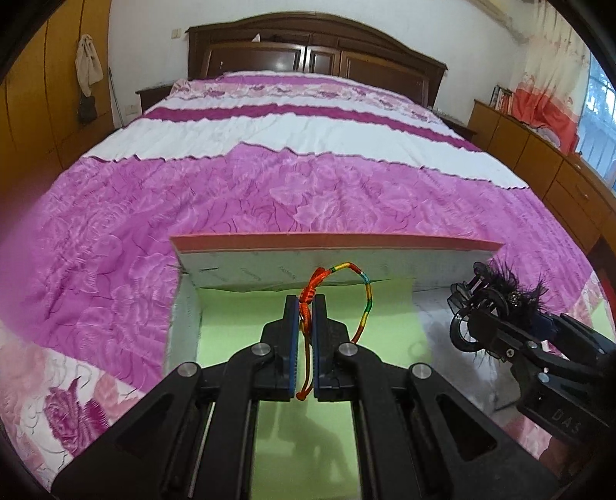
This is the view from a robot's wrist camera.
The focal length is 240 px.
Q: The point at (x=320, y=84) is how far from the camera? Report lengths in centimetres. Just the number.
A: 107
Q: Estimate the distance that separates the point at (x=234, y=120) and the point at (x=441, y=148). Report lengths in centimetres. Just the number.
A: 65
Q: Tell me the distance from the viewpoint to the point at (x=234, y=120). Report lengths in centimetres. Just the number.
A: 56
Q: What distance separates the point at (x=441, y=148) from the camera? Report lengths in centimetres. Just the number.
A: 64
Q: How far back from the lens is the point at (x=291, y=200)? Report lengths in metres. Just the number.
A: 0.30
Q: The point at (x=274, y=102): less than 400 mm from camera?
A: no
